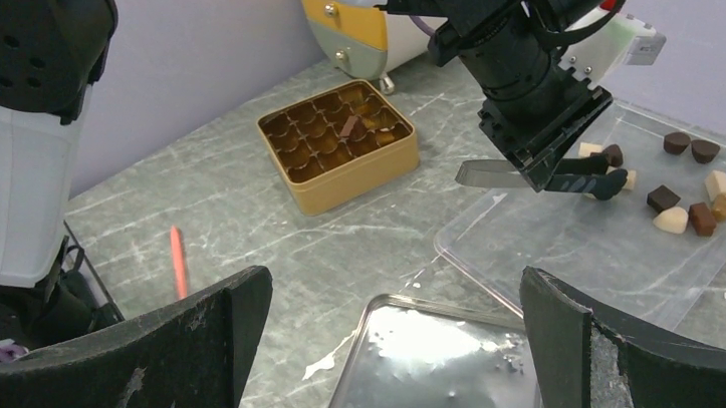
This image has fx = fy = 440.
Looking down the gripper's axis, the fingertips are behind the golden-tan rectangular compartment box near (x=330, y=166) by 13.5 inches.
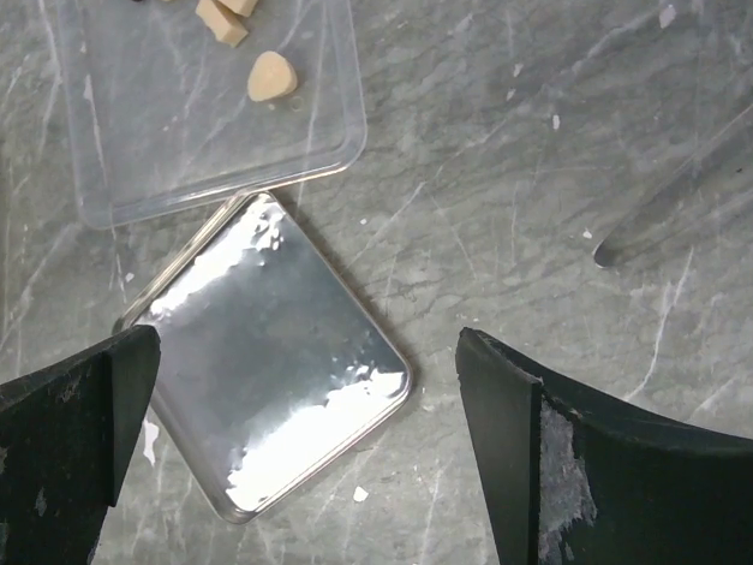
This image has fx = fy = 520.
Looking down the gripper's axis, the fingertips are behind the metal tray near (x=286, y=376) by 3.9 inches.
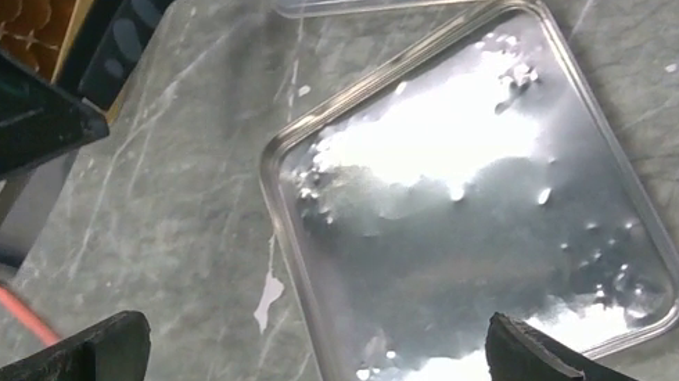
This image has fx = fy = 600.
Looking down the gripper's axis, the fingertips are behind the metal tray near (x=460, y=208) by 5.4 inches.
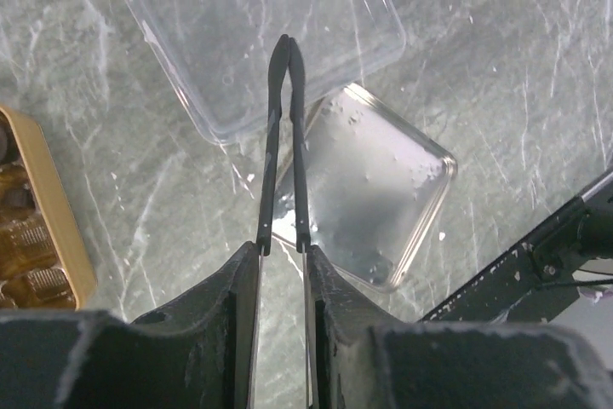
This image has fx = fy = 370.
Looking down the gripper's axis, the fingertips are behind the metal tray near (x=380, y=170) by 8.5 inches.
